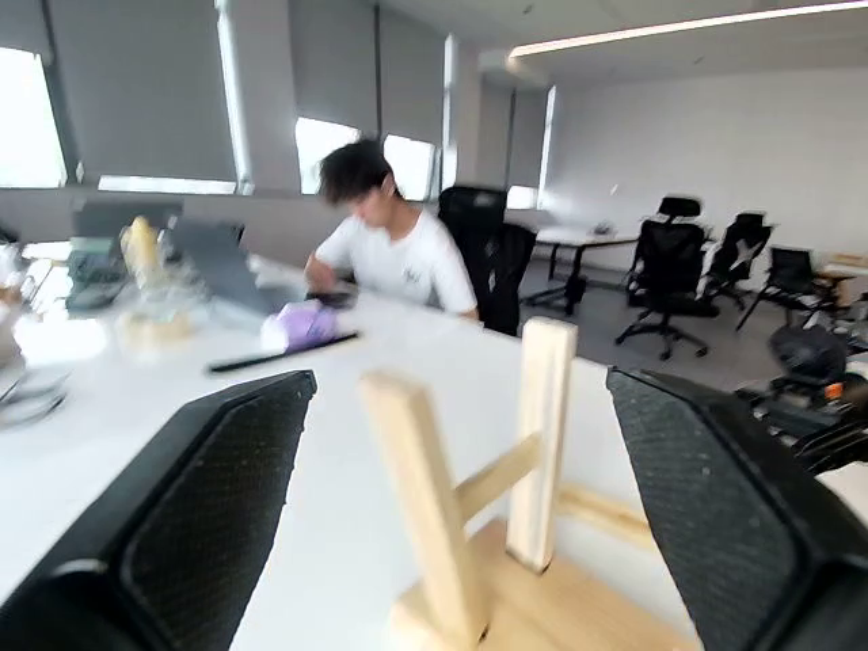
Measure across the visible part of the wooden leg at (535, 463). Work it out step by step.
Actual size ≈ 20.9 cm
Opposite edges: (524, 563), (551, 320)
Size in pixels = √((551 − 524)² + (563 − 320)²) = 244 px
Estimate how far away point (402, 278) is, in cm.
127.8
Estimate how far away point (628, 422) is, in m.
0.087
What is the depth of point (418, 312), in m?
1.134
